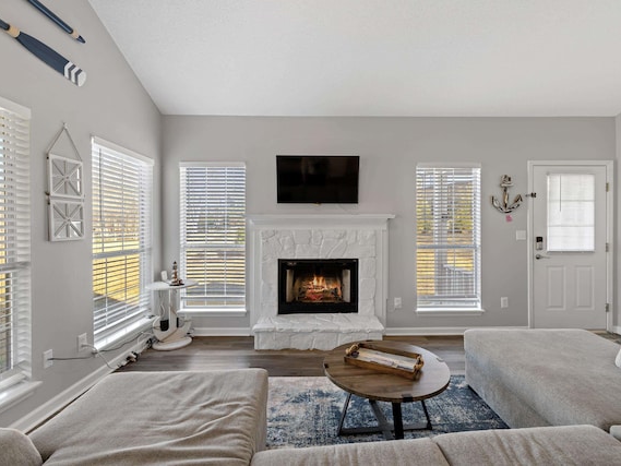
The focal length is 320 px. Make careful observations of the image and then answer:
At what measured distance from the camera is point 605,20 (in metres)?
2.50

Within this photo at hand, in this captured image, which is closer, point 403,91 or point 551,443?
point 551,443

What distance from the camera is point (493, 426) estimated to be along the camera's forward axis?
200 centimetres

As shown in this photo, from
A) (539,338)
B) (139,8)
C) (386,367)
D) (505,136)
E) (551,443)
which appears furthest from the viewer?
(505,136)

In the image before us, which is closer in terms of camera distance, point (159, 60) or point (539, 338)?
point (539, 338)

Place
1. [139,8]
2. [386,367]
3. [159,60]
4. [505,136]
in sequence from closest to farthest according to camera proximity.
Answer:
[386,367], [139,8], [159,60], [505,136]

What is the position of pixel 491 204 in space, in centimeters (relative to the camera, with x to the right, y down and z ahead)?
(217, -34, 372)

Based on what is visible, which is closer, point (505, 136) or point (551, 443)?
point (551, 443)

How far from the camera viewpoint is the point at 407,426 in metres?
2.00

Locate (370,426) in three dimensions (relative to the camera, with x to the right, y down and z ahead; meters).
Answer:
(0.39, 1.24, 2.03)

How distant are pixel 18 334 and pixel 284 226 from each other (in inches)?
92.3

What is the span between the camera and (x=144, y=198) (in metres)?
3.66

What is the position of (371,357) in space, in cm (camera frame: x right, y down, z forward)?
(39, 78, 198)

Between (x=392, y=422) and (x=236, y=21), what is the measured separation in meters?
3.25

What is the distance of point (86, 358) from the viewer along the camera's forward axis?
106 inches

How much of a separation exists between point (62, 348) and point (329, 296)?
97.3 inches

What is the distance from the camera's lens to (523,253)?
146 inches

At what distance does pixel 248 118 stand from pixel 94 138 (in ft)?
5.22

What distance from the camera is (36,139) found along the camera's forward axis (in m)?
2.24

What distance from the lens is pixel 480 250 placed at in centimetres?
375

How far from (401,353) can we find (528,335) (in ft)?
3.34

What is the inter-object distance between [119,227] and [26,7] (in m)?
1.77

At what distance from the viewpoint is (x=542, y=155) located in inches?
145
